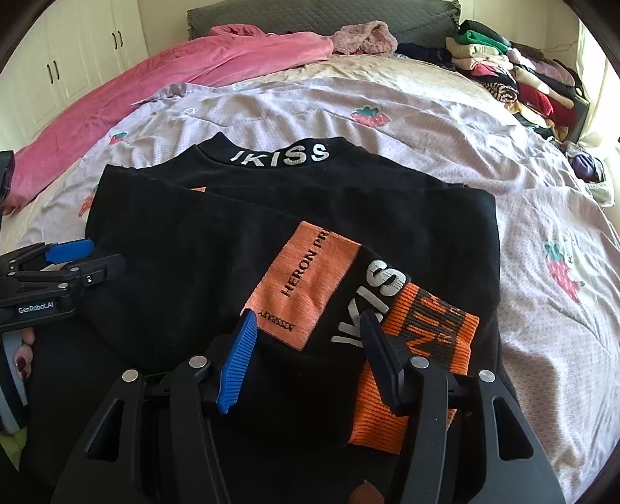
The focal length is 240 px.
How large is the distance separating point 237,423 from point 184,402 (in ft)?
0.156

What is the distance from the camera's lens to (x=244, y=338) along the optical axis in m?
0.095

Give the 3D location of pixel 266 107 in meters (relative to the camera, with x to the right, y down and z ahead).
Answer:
(-0.062, -0.206, 0.295)

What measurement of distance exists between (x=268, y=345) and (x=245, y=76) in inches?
31.95

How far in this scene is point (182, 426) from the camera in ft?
0.145

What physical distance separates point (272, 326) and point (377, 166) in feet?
0.514

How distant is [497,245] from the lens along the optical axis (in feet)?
0.430

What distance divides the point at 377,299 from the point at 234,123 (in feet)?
0.969

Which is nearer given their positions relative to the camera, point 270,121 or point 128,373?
point 128,373

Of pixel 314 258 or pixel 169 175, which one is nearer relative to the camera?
pixel 314 258

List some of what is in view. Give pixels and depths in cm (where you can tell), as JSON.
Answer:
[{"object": "orange cuff", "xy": [419, 350]}, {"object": "pink blanket", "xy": [173, 73], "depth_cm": 50.9}]

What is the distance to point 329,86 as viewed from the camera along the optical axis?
37.7 centimetres

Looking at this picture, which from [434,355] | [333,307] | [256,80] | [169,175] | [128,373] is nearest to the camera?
[128,373]

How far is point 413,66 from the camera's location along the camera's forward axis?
2.643ft

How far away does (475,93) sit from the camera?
1.893ft

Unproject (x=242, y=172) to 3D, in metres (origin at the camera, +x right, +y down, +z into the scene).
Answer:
(-0.060, -0.070, 0.198)

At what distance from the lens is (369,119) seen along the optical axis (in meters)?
0.274

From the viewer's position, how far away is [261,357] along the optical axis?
0.104m
